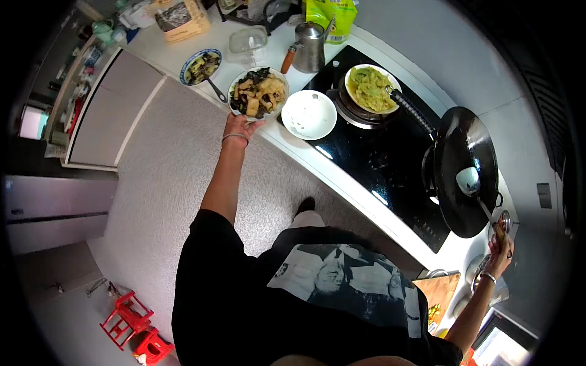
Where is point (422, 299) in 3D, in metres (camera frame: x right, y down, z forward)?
(0.220, 0.183, 0.219)

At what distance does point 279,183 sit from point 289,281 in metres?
1.163

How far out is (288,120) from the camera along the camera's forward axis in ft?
1.651

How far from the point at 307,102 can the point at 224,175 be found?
0.323 meters

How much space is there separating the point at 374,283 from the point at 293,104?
0.490 m

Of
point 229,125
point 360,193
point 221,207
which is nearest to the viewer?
point 221,207

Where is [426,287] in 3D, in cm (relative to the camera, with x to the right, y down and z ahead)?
(50.7, 36.3, 50.5)

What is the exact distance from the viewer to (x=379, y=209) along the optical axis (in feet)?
1.752

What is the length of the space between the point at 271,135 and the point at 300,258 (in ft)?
1.318

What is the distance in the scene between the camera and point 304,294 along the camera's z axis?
0.660ft

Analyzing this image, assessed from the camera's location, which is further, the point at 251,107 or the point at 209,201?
the point at 251,107

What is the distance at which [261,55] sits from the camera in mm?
538

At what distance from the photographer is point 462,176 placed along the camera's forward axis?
1.429 ft

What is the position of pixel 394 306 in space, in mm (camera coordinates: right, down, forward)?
(130, 148, 181)

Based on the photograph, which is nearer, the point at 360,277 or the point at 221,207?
the point at 360,277

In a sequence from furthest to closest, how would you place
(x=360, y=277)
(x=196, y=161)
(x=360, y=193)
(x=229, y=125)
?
(x=196, y=161) → (x=360, y=193) → (x=229, y=125) → (x=360, y=277)

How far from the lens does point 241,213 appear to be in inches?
54.04

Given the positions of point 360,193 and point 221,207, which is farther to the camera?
point 360,193

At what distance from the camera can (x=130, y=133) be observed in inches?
54.78

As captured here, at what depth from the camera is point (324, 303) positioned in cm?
18.8

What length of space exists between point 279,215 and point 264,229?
16.2 cm

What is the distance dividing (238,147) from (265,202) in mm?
967

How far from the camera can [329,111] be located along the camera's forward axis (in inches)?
19.35
